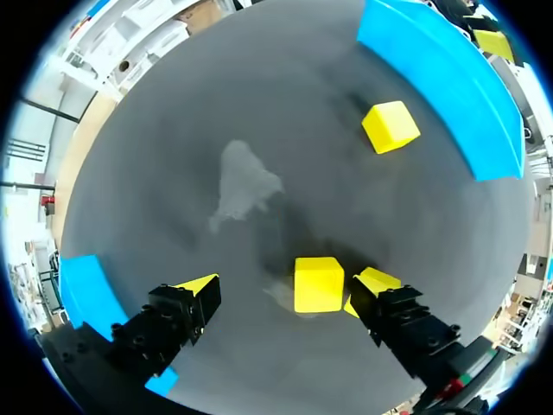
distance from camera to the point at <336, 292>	0.101 m.
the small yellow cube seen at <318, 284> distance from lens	0.102 m.
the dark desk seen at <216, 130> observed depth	0.138 m.
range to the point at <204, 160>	0.138 m.
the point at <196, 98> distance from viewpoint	0.140 m.
